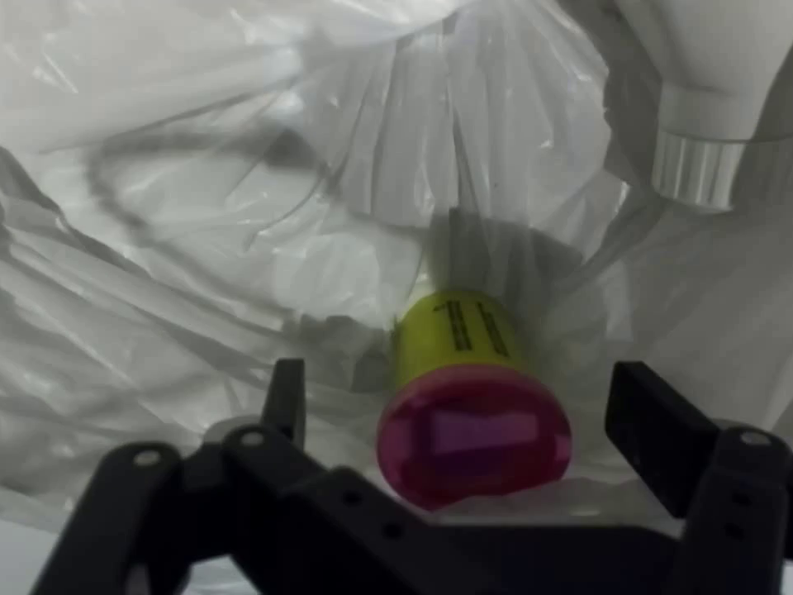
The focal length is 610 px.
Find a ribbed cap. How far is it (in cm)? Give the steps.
Location: (715, 174)
Edges: (726, 211), (729, 140)
Size in the image = sqrt((729 - 726)**2 + (211 - 140)**2) = 71 px
Real size ~ 1.8 cm
Depth = focal length * real size / size in the image = 610 * 1.8 / 71 = 15.5 cm
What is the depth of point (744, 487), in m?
0.10
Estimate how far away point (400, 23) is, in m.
0.15
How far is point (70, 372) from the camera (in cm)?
21.2
